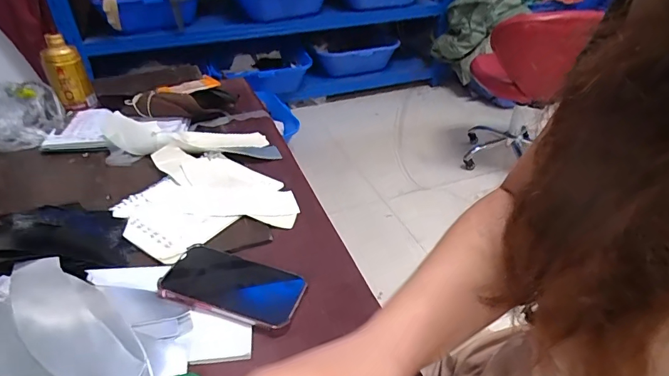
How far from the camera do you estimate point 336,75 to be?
2423 millimetres

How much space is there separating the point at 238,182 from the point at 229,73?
1.913m

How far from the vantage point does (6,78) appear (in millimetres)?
1763

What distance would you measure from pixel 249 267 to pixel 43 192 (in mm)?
372

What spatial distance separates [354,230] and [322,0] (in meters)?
1.245

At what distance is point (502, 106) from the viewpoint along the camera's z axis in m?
2.484

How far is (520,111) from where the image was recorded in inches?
72.08

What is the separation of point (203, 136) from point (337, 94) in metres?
1.832

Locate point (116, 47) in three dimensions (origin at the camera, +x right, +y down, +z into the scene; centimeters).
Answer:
(-99.5, -64.3, 198.6)

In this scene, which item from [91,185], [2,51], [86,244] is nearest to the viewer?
[86,244]

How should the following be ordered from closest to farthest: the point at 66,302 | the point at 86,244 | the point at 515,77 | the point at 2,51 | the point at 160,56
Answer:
the point at 66,302, the point at 86,244, the point at 515,77, the point at 2,51, the point at 160,56

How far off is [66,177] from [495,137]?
1.708 meters

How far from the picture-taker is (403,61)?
2620 mm

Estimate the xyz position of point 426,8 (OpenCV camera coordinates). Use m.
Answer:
(0.507, -0.991, 2.398)

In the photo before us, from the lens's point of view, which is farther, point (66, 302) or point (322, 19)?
point (322, 19)

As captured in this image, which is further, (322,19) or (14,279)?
(322,19)

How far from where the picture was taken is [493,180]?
1.838m

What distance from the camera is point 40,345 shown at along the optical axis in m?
0.391

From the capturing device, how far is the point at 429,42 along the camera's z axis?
8.529 feet

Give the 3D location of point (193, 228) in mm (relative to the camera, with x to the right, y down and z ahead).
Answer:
(-176, 51, 543)

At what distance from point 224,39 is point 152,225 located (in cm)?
170.9

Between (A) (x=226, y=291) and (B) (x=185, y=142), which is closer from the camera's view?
(A) (x=226, y=291)

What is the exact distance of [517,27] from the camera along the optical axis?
1.439 metres
